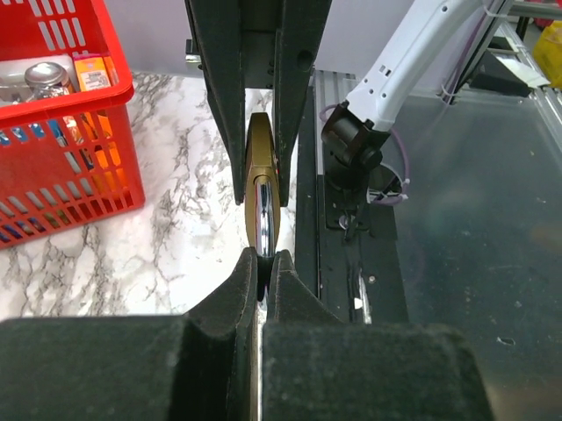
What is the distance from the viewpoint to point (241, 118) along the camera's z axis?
0.563ft

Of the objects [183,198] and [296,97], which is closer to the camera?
[296,97]

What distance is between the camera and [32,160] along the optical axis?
363mm

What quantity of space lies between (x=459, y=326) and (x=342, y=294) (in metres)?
0.167

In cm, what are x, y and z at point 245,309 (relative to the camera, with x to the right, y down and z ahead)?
(-0.9, 2.3, 8.4)

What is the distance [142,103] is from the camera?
25.99 inches

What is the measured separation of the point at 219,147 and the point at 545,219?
0.586 meters

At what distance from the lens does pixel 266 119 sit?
181 mm

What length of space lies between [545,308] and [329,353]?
618mm

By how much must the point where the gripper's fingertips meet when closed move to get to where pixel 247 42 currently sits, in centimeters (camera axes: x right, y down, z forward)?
(-1.3, -11.0, 3.1)

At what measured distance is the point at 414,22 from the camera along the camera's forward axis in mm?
402

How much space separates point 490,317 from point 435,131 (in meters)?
0.380

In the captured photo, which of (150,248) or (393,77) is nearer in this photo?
(393,77)

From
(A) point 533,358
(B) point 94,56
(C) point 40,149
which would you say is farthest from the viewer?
(B) point 94,56

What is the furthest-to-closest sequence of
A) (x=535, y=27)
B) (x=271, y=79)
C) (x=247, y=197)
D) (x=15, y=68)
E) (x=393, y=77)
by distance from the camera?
(x=535, y=27), (x=15, y=68), (x=393, y=77), (x=271, y=79), (x=247, y=197)

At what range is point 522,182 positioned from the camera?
636 millimetres

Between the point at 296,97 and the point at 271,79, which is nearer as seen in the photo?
the point at 296,97

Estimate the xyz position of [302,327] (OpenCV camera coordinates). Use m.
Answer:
(0.002, 0.011, 0.033)

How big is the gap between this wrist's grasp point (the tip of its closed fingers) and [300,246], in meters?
0.375

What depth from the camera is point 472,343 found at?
0.462 metres

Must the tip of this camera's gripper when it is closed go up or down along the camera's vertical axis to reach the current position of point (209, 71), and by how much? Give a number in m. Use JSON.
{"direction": "up", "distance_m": 0.086}

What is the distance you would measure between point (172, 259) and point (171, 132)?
0.841ft

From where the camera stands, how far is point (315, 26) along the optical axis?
0.149 meters

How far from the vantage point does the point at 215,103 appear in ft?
0.651

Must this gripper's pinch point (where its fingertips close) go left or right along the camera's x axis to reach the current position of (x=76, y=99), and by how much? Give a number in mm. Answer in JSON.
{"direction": "left", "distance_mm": 185}

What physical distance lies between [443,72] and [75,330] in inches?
33.49

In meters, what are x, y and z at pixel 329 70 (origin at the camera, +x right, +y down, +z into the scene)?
(0.103, -0.321, 0.762)
